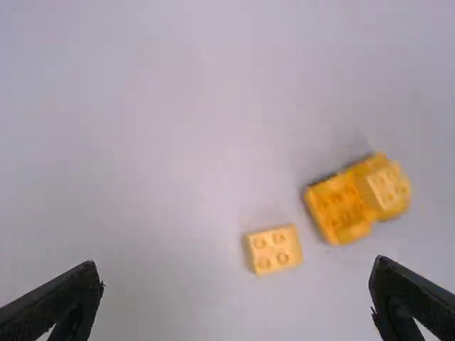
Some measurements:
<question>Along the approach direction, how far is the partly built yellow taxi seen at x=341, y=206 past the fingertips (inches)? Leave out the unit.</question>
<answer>5.3</answer>
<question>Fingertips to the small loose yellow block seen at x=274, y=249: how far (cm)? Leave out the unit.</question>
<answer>13.6</answer>
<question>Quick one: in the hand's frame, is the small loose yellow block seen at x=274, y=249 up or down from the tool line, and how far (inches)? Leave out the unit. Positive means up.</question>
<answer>-3.2</answer>
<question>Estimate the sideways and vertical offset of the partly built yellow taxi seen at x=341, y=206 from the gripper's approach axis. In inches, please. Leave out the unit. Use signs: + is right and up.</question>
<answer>(3.7, -2.4)</answer>
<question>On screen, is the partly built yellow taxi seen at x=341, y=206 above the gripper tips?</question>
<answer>yes</answer>
